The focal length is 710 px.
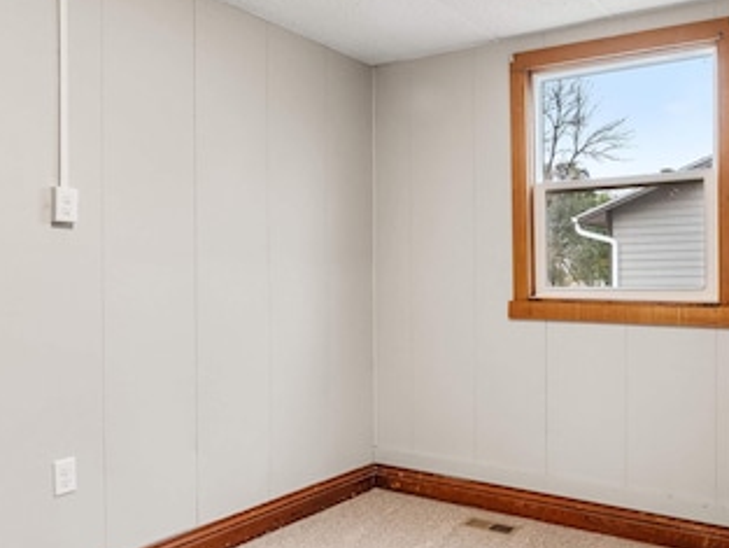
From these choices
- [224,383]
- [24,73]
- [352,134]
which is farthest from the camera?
[352,134]

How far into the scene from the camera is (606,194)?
3.24 metres

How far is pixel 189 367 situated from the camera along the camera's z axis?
3141mm

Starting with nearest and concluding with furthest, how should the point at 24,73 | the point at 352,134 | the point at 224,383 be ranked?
the point at 24,73, the point at 224,383, the point at 352,134

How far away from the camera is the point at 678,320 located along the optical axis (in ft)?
9.62

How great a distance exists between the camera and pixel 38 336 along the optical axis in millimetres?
2647

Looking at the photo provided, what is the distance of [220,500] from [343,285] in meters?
1.21

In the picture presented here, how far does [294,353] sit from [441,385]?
796 millimetres

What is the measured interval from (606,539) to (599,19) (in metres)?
2.38

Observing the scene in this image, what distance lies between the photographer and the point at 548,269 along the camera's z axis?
347cm

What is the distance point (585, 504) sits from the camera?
127 inches

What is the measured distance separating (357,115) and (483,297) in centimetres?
124

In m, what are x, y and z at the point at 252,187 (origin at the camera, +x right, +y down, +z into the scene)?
(-0.49, -0.41, 3.39)

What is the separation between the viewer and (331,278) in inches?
150

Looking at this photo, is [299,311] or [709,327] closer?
[709,327]

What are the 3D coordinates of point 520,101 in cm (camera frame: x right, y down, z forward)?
(79, -87, 343)

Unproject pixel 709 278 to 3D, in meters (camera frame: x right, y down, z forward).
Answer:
(1.53, 0.02, 2.92)

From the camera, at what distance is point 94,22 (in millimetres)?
2776

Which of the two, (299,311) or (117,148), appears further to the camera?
(299,311)

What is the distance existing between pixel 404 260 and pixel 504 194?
2.36 ft

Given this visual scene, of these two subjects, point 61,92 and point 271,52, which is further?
point 271,52

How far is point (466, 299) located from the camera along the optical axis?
3673mm

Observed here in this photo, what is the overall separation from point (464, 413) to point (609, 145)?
1565 millimetres
